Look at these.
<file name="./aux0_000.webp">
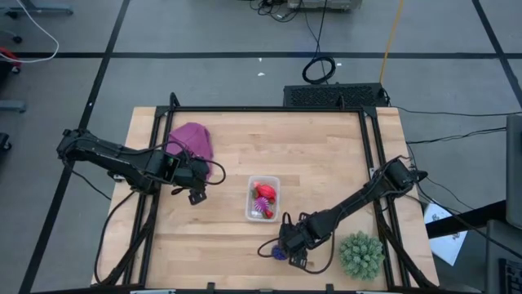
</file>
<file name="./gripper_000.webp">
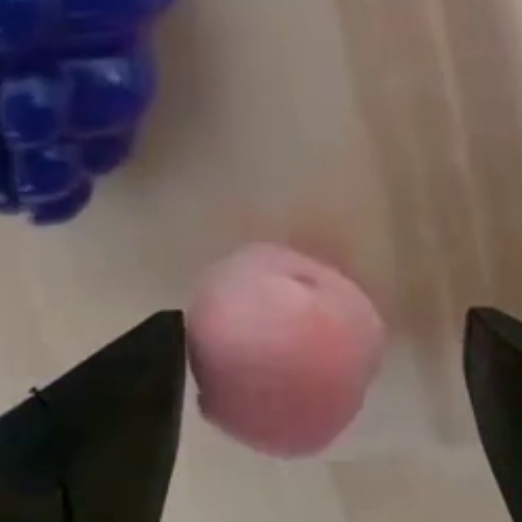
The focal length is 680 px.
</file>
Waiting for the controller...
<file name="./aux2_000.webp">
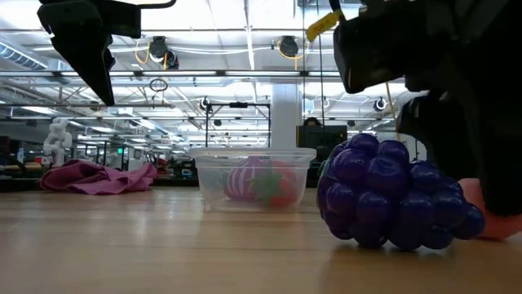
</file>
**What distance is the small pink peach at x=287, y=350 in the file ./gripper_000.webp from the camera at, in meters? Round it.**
0.10m

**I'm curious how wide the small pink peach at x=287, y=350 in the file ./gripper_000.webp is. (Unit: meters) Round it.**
0.03m

